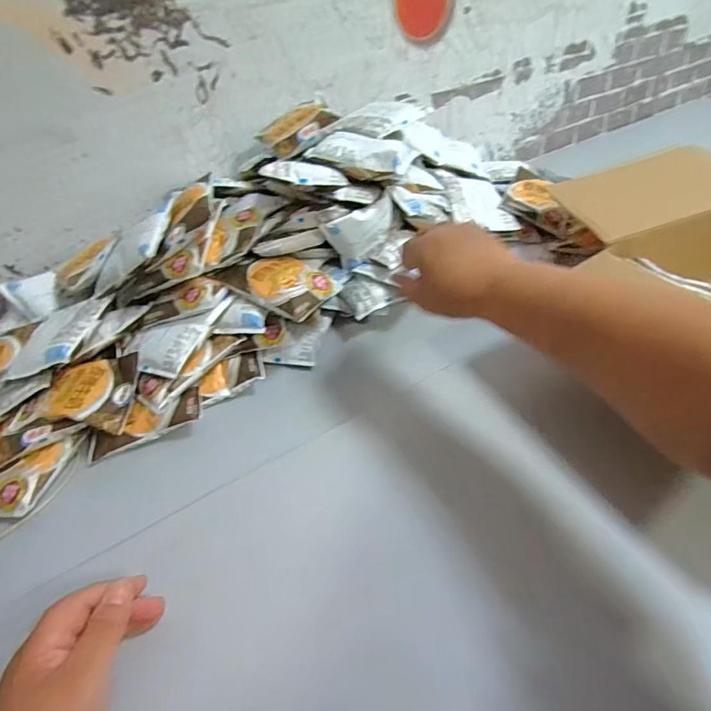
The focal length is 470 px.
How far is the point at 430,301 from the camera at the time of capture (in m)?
0.418

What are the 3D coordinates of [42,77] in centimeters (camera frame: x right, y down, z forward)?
(-37.5, -33.4, 56.2)

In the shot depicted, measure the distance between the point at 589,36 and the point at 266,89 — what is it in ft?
2.396

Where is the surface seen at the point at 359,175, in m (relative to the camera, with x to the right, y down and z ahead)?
(0.004, -0.221, 0.575)

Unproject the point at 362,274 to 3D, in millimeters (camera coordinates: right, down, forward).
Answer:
(9, -108, 622)

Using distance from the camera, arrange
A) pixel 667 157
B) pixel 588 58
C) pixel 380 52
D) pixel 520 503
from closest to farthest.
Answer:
pixel 520 503, pixel 667 157, pixel 380 52, pixel 588 58

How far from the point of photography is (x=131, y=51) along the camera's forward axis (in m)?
0.591

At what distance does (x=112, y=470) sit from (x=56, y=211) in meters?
0.366

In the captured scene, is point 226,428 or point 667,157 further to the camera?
point 667,157

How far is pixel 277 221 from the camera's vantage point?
22.15 inches

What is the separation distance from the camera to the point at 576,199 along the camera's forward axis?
31.54 inches

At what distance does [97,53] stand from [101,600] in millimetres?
607

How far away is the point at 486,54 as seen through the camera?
0.877 metres

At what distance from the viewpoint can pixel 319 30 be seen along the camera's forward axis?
2.279ft

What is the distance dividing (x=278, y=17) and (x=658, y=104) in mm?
1089

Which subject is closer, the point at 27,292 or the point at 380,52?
the point at 27,292

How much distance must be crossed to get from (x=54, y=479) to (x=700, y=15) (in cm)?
164.6

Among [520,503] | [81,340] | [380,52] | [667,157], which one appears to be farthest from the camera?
[380,52]

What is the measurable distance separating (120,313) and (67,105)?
0.888 feet

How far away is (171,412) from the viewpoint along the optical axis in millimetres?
515

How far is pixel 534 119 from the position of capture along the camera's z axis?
102.1 centimetres

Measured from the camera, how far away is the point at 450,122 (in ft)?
2.966

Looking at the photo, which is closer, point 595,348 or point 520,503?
point 595,348
